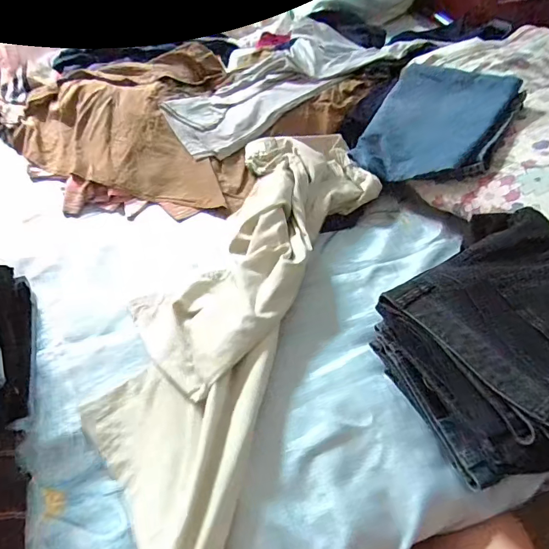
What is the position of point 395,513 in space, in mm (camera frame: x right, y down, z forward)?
(132, 262, 474)

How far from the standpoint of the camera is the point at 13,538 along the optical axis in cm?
44.6

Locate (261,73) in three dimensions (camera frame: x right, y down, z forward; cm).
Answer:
(-2.8, -43.5, 93.6)

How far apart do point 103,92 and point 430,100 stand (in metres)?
0.65

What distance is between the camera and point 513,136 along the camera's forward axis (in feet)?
2.24

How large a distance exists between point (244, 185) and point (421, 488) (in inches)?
23.07

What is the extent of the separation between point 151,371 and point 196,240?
0.803 feet

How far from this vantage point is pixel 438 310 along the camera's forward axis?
0.51m

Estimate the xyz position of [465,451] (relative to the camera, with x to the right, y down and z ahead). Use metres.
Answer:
(0.219, 0.202, 0.494)

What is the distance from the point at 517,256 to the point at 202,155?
1.901ft

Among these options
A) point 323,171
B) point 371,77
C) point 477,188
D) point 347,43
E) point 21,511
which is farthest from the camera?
point 347,43

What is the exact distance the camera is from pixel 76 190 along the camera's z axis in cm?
76.8

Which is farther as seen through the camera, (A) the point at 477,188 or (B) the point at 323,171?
(B) the point at 323,171

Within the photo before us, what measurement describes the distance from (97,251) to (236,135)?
357 mm

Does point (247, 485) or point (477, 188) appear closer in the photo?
point (247, 485)

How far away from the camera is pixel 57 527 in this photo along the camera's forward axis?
45.1cm

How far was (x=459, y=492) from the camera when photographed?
0.49 metres

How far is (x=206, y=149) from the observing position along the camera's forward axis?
33.68 inches

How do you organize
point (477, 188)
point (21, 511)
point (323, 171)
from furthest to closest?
point (323, 171), point (477, 188), point (21, 511)

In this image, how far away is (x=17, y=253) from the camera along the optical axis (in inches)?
27.68

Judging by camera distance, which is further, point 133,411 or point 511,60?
point 511,60

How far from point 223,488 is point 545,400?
13.30 inches

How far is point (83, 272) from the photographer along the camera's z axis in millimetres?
685
